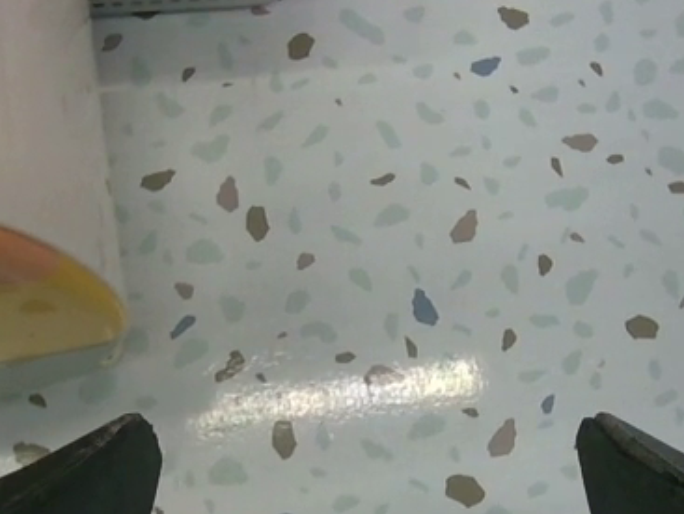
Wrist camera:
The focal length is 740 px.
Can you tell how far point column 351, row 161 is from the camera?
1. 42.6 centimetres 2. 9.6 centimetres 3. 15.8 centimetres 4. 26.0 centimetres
1

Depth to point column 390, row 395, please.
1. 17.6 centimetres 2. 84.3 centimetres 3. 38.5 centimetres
3

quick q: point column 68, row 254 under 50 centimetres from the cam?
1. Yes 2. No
1

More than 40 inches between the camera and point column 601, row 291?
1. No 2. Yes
1

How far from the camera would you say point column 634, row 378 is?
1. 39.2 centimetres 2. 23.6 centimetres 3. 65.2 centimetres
1

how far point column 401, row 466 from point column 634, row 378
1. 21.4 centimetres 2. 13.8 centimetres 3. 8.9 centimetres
2

